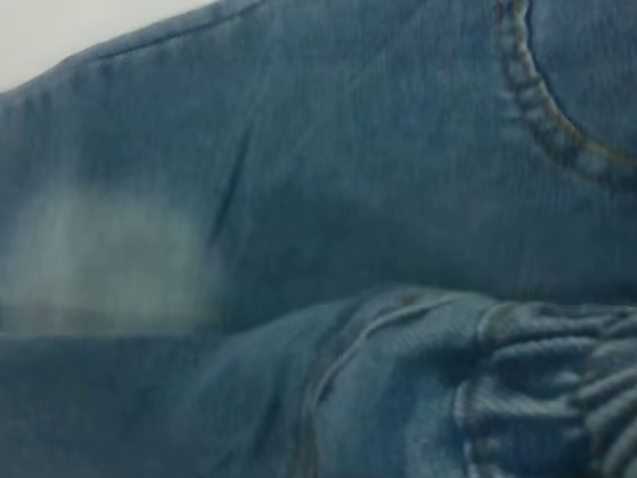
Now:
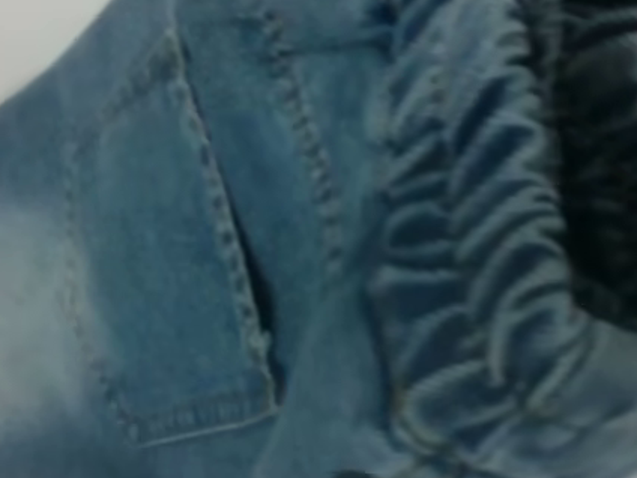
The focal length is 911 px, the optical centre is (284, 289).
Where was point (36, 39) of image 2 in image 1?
out of view
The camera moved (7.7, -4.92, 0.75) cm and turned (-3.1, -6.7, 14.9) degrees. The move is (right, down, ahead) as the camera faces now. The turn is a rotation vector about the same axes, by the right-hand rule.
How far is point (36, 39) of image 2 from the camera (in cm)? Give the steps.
Match in image 1: out of view, so can't triangulate
Estimated depth: about 43.0 cm
